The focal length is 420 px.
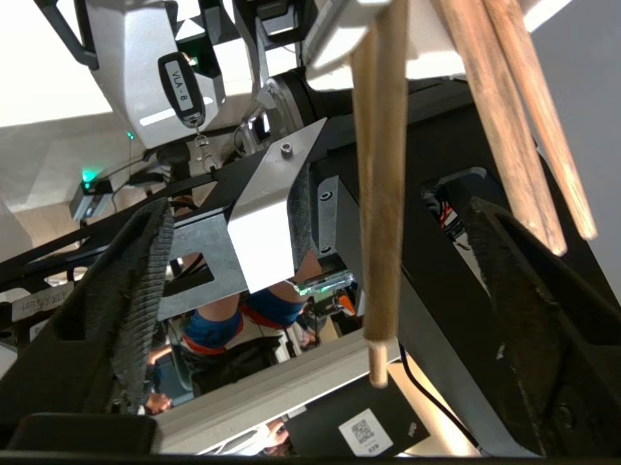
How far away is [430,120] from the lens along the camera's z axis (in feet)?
1.153

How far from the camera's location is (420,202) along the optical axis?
313mm

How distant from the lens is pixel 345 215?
36.6 cm

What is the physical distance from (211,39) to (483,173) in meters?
0.531

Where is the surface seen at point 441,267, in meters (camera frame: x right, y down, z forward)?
(0.085, 0.023, 0.283)

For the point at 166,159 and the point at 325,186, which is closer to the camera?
the point at 325,186

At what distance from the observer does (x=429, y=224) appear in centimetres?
30.1

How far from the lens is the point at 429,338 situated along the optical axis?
28.3 cm

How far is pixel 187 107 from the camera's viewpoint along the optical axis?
1.126ft

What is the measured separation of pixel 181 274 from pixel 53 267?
0.364ft

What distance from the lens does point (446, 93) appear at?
362 millimetres

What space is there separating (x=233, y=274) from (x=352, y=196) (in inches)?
5.50

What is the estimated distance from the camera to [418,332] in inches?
11.80

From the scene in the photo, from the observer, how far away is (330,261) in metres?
0.482

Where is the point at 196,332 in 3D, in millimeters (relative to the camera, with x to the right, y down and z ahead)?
(-401, 351, 1428)

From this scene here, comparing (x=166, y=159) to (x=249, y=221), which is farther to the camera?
(x=166, y=159)

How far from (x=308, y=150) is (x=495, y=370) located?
20.8 centimetres

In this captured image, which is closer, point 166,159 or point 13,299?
point 13,299

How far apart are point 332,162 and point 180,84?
14.1 cm

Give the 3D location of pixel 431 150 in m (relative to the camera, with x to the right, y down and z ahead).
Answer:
(0.093, -0.065, 0.338)

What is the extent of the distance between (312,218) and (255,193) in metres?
0.072
